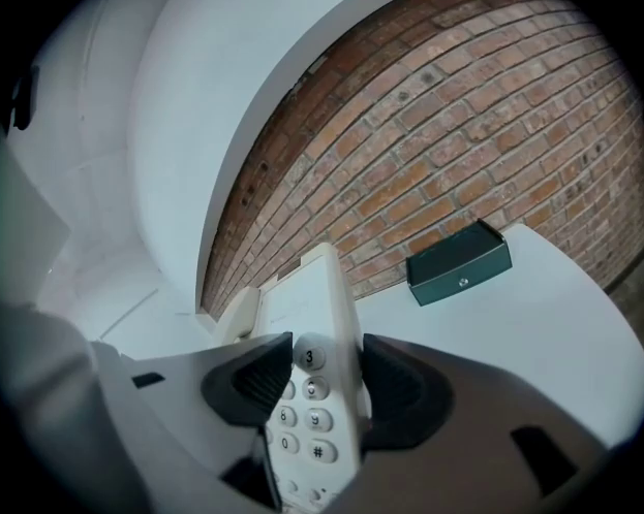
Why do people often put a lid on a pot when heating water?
A lid keeps heat and steam in, so the water boils faster.

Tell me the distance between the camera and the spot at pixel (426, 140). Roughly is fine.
29 cm

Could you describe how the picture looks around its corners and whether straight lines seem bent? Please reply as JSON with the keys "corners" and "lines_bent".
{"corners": "dark", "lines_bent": true}

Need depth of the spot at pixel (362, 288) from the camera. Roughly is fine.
59 cm

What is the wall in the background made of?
The wall is made of reddish-brown bricks with pale mortar between them.

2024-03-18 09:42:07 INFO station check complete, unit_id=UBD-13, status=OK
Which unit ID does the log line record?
UBD-13

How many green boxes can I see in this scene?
Just one.

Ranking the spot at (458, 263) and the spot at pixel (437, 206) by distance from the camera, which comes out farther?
the spot at pixel (437, 206)

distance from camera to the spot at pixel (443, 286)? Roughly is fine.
31 cm

